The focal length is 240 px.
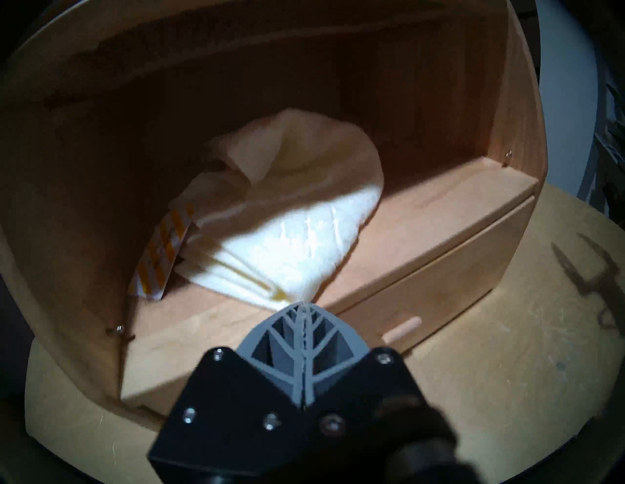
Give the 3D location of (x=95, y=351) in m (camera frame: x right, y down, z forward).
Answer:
(-0.117, 0.061, 0.107)

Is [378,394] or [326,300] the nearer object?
[378,394]

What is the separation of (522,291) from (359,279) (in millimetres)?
304

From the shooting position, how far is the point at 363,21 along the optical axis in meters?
0.23

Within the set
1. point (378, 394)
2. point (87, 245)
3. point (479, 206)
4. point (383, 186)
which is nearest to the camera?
point (378, 394)

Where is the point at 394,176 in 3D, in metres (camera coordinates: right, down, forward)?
(0.090, -0.067, 0.242)

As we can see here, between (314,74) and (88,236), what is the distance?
0.40 meters

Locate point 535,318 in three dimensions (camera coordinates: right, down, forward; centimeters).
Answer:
(29.4, 10.1, 25.3)

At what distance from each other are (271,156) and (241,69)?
203 mm

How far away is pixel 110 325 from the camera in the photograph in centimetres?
13.1

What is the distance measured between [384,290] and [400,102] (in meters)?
0.29

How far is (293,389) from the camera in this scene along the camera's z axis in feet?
0.22

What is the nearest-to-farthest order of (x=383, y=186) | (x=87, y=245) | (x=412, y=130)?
(x=87, y=245), (x=383, y=186), (x=412, y=130)

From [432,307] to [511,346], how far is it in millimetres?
144

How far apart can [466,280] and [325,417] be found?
224 millimetres

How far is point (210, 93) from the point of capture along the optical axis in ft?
1.08

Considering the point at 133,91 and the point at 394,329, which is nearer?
the point at 394,329

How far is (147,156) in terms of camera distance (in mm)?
333

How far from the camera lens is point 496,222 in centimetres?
18.5

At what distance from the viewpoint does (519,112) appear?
0.18 m

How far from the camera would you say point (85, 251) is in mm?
134

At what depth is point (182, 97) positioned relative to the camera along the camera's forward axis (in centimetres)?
31.5
